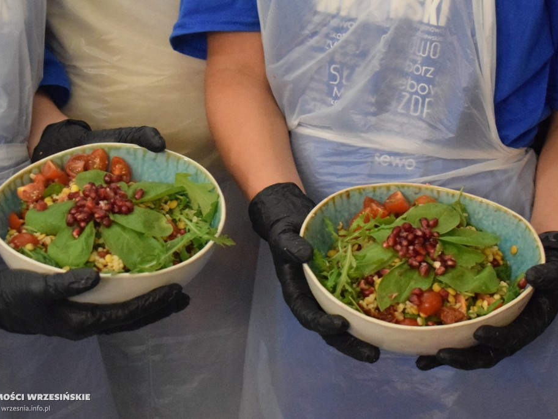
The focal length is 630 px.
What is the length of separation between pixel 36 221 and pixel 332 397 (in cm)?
51

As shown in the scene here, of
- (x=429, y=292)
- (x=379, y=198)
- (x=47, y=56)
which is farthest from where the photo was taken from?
(x=47, y=56)

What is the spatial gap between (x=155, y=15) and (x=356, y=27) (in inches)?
14.1

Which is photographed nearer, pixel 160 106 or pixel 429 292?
pixel 429 292

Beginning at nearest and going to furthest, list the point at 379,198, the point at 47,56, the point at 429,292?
the point at 429,292 → the point at 379,198 → the point at 47,56

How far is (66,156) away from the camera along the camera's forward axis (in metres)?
0.87

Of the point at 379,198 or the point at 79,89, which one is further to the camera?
the point at 79,89

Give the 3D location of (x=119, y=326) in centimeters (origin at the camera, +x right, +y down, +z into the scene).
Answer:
(-20, 15, 79)

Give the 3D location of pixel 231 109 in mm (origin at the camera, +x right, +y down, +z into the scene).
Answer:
(-72, -152, 966)

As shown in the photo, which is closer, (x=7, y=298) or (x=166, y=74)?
(x=7, y=298)

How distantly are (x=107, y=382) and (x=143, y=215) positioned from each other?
508mm

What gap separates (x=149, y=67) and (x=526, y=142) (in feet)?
1.98

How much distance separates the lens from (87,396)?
1.10m

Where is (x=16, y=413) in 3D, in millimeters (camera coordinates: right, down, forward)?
(-416, 322, 997)

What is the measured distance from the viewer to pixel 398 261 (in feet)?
2.42

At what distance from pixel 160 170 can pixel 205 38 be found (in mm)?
236

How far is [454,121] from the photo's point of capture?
2.85 ft

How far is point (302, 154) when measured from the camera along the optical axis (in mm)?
963

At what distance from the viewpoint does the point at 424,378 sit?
3.06 ft

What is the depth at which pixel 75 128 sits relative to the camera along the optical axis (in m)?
0.96

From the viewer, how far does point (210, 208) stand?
812mm

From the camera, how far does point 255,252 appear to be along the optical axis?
1243mm

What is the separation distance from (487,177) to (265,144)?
1.06 ft
